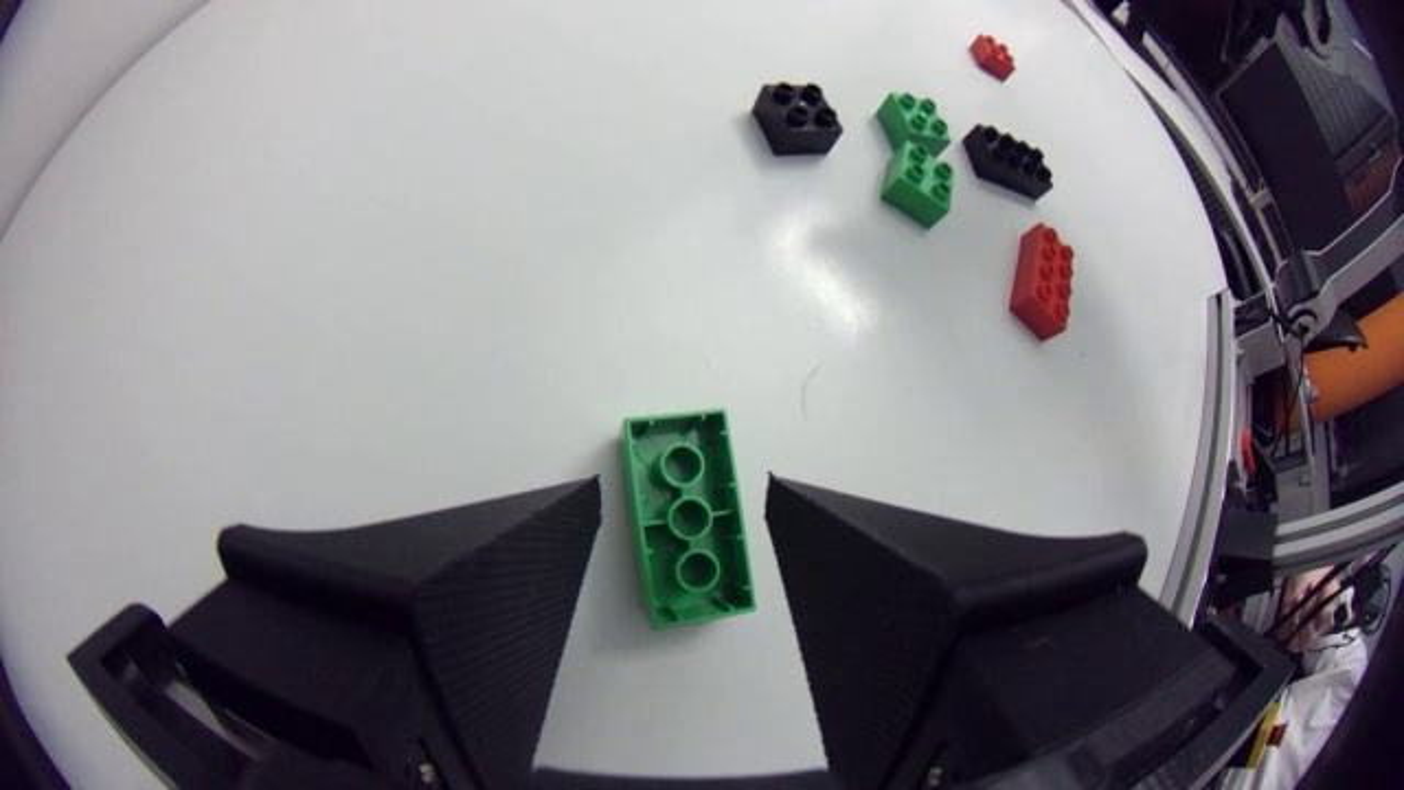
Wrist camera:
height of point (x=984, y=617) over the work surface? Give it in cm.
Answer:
Measured up from the work surface, point (x=984, y=617) is at 13.2 centimetres.
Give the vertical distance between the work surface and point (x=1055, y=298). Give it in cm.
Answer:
Measured up from the work surface, point (x=1055, y=298) is at 2.0 centimetres.
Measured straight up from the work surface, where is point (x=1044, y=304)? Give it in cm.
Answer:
Point (x=1044, y=304) is 1.9 centimetres above the work surface.
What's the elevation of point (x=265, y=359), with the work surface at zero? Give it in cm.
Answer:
Point (x=265, y=359) is 0.0 centimetres above the work surface.
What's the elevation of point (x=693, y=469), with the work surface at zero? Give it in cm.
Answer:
Point (x=693, y=469) is 2.1 centimetres above the work surface.
